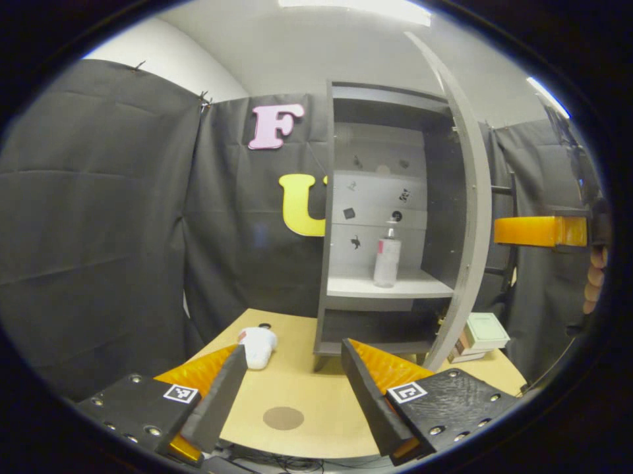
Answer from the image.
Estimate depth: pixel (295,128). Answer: Its depth is about 90.6 cm.
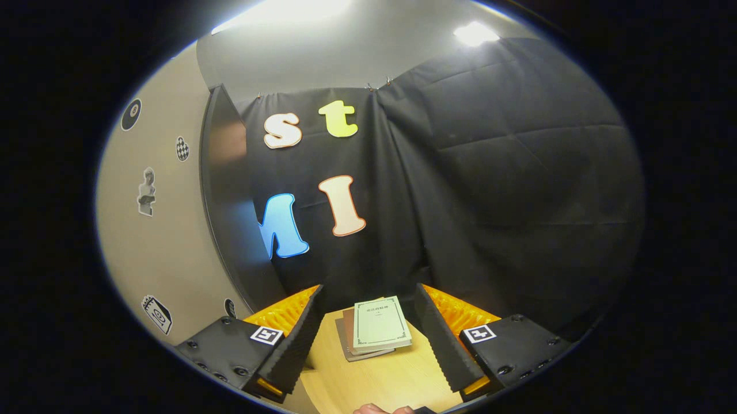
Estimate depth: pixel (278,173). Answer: Its depth is about 74.4 cm.
